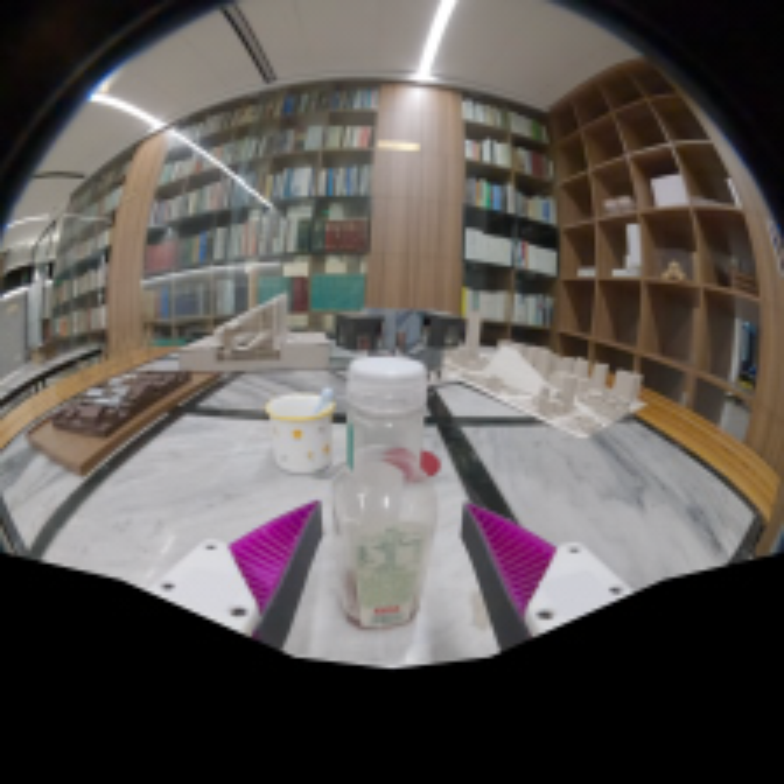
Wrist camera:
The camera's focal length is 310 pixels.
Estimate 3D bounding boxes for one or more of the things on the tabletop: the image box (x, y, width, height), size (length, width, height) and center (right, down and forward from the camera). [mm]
1. clear plastic bottle: [332, 444, 106, 186]; [60, 30, 158]; [-6, 112, 176] mm

